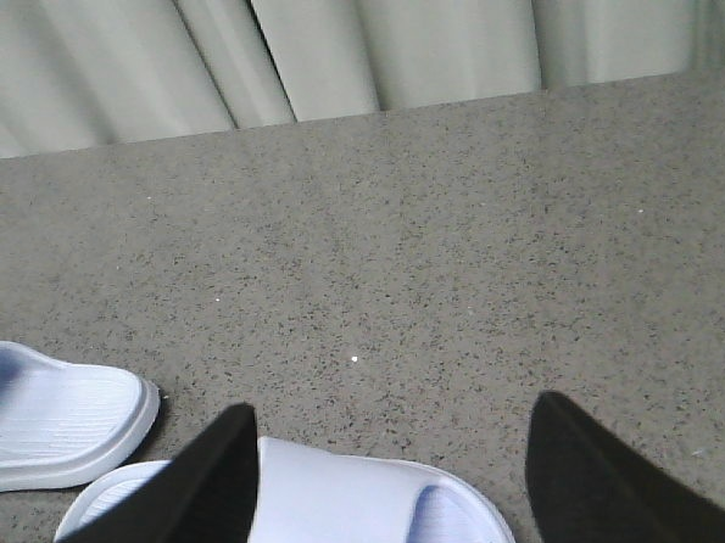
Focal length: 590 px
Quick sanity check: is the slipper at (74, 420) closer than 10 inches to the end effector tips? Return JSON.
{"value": false}
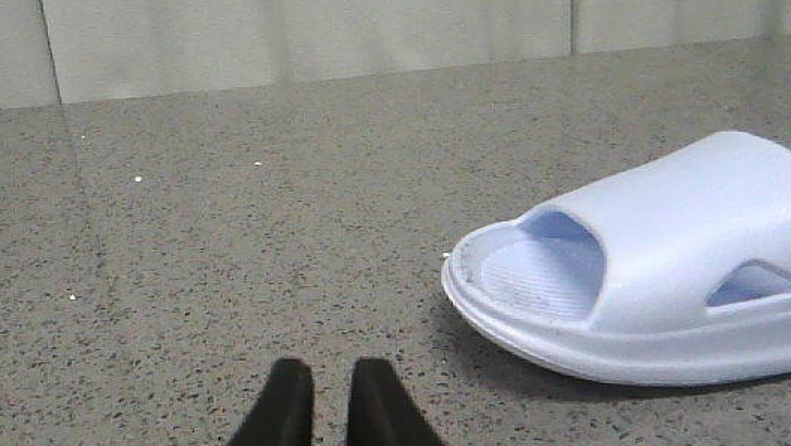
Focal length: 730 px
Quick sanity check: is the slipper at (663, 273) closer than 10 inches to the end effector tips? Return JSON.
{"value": true}
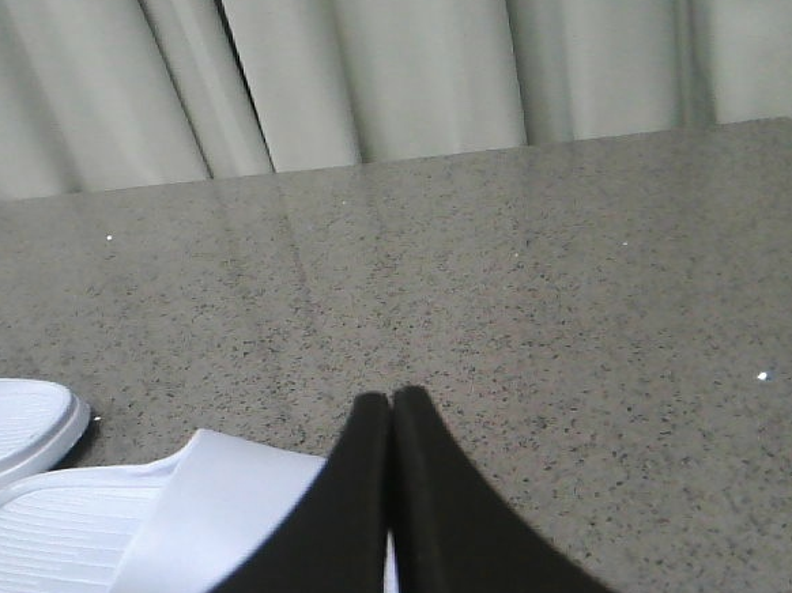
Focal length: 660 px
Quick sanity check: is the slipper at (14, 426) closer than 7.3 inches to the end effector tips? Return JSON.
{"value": false}
